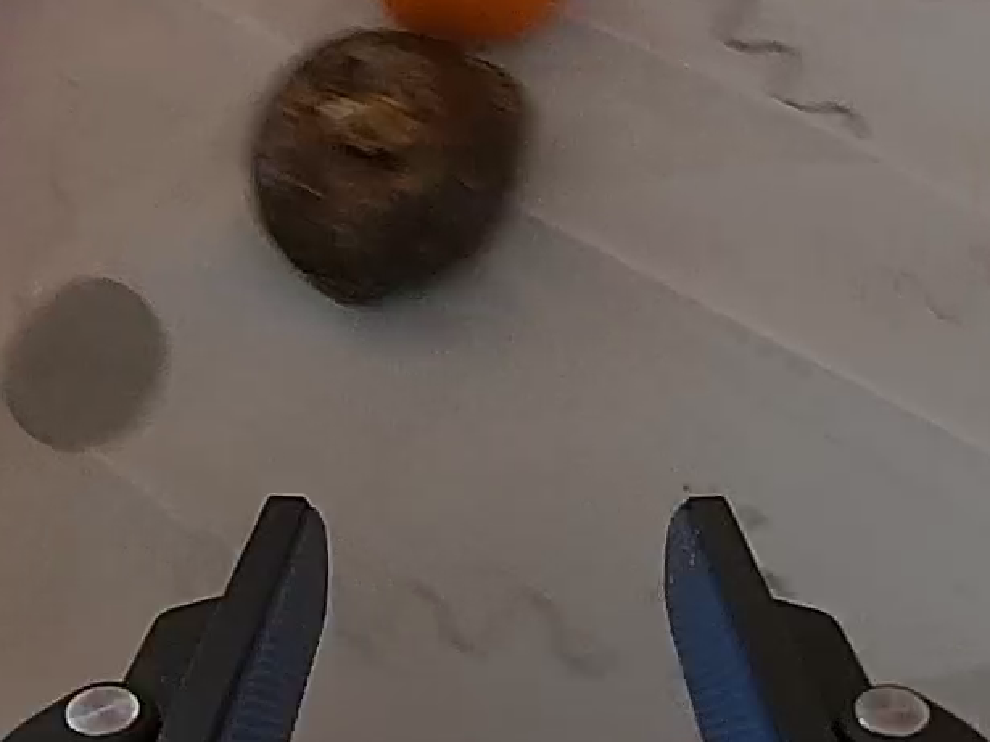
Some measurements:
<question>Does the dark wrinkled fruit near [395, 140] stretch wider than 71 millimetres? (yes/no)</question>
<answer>No</answer>
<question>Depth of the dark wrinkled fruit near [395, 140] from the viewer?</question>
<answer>150 millimetres</answer>
